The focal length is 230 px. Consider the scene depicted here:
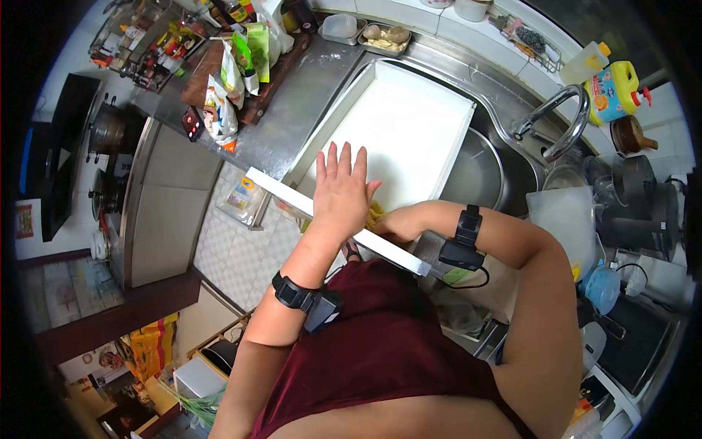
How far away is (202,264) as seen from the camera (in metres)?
1.600

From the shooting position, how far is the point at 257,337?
0.266 meters

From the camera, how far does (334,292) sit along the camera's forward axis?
0.283 meters

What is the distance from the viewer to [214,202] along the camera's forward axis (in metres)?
1.501

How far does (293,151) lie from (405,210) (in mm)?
347

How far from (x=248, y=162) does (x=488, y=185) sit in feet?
2.337

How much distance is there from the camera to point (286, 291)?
27.9 cm

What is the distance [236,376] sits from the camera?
207mm

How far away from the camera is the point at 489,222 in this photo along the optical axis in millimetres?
298

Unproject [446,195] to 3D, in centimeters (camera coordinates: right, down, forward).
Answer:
(28.2, -9.7, 68.7)

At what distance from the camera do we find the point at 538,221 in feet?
1.249

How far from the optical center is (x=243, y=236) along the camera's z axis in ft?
4.855

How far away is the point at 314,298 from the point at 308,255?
0.189ft

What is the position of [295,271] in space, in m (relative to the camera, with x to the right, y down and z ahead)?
(-0.084, 0.061, 0.286)

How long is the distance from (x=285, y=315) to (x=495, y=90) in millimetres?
714

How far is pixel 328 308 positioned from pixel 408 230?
0.629ft

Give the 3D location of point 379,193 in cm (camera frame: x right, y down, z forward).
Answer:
(4.8, -7.4, 52.1)
